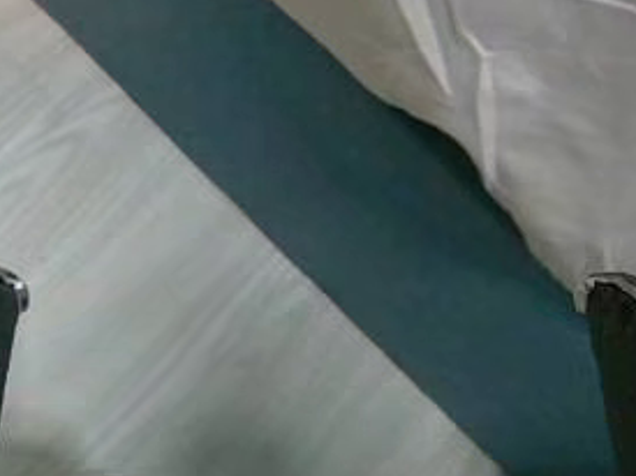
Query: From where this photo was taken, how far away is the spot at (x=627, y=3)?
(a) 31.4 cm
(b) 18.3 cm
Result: (a) 31.4 cm
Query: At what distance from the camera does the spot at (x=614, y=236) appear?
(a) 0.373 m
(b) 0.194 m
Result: (a) 0.373 m
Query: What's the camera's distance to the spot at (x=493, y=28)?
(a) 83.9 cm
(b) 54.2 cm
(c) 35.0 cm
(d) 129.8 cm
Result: (c) 35.0 cm
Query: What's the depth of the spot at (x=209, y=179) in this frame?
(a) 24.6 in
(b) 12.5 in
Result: (a) 24.6 in
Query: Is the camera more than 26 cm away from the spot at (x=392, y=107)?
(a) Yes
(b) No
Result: (a) Yes
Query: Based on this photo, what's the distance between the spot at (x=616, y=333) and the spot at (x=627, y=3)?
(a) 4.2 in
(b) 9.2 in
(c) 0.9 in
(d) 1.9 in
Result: (b) 9.2 in
